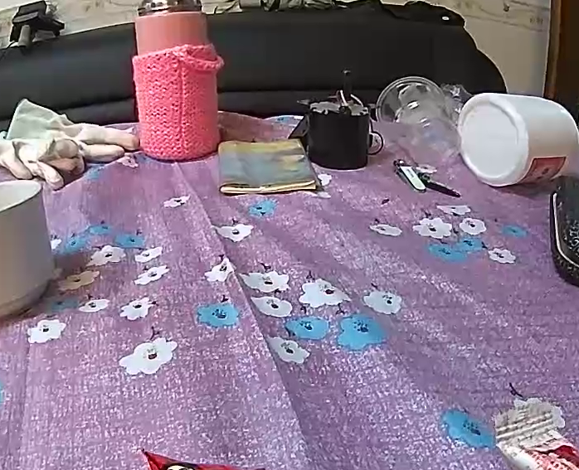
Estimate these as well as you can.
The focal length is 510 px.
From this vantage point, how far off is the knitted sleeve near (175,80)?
It's roughly 45.3cm from the lens.
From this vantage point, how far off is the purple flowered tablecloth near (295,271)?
It's roughly 29.8cm from the lens.
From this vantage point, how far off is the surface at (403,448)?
It's roughly 18.6cm from the lens.
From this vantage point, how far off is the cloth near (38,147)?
It's roughly 44.3cm from the lens.
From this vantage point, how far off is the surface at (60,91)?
It's roughly 128.8cm from the lens.
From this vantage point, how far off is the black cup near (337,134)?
It's roughly 46.6cm from the lens.
